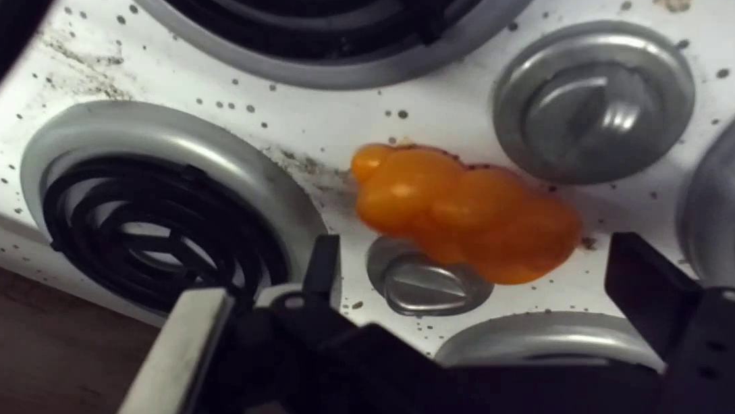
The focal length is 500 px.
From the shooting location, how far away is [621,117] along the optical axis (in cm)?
12.9

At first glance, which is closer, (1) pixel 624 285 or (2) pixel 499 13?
(2) pixel 499 13

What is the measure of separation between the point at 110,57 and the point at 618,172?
168 millimetres

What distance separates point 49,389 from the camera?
269 millimetres

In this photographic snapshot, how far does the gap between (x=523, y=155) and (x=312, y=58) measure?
0.232ft

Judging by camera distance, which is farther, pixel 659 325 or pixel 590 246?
pixel 590 246

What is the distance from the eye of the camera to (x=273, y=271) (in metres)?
0.21

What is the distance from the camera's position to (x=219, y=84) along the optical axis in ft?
0.55

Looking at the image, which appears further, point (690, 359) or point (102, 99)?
point (102, 99)

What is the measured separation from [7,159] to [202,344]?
0.581 ft

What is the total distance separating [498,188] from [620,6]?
60mm

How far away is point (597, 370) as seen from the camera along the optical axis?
3.67 inches

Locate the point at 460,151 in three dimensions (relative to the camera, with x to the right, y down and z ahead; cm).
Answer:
(3.1, -1.9, 16.4)

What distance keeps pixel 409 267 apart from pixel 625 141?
3.73 inches

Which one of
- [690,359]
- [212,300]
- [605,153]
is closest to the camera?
[690,359]

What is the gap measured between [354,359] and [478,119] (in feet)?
0.30

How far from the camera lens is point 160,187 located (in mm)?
187

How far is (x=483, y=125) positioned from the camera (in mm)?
155

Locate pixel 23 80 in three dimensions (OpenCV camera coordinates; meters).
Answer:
(-0.124, -0.046, 0.185)

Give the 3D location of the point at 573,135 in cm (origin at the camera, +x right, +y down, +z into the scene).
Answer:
(5.9, -2.0, 13.8)

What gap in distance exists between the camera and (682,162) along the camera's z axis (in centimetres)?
14.8

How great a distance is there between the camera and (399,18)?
0.12 metres

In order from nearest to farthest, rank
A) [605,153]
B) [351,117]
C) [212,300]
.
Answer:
[212,300] < [605,153] < [351,117]
